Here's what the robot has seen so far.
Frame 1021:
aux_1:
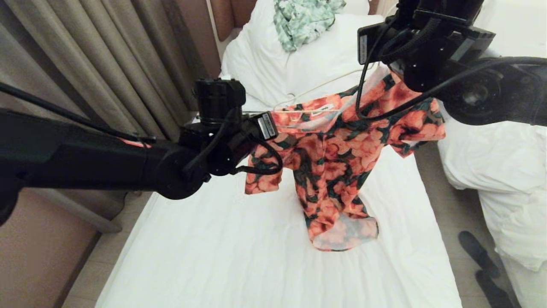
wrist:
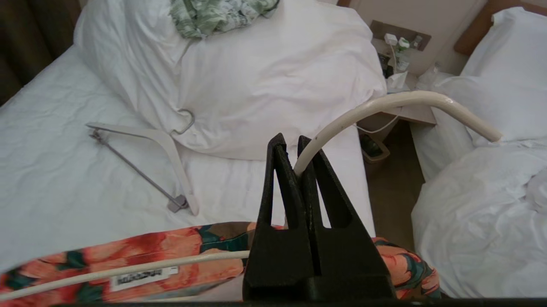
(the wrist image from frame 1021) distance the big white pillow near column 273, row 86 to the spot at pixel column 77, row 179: 59.3 centimetres
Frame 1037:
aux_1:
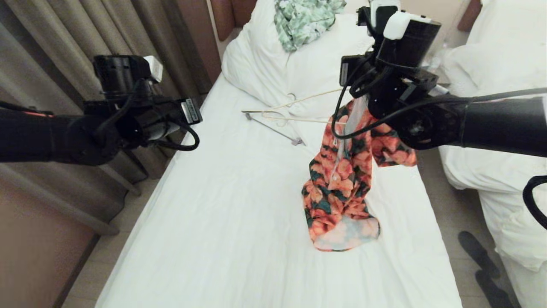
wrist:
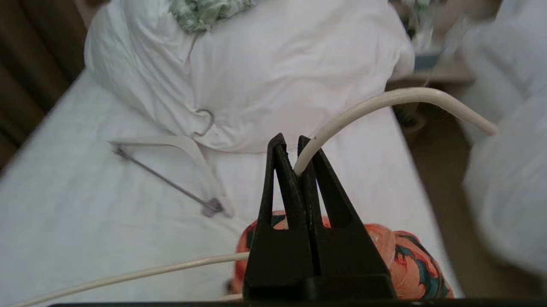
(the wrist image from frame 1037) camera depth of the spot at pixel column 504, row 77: 110.0 centimetres
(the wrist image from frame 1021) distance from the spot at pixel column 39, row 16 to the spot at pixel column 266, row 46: 158.6 centimetres
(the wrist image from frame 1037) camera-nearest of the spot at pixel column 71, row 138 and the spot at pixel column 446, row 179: the spot at pixel column 71, row 138
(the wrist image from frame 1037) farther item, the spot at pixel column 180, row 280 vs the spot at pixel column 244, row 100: the spot at pixel column 244, row 100
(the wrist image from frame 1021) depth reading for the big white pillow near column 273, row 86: 79.5 centimetres
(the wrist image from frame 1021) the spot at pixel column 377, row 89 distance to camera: 99.9 centimetres
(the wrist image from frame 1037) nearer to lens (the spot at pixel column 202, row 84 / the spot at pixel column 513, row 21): the spot at pixel column 202, row 84
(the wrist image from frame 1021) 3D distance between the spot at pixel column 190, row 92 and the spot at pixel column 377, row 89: 64.8 centimetres
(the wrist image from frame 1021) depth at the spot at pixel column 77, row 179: 74.5 centimetres
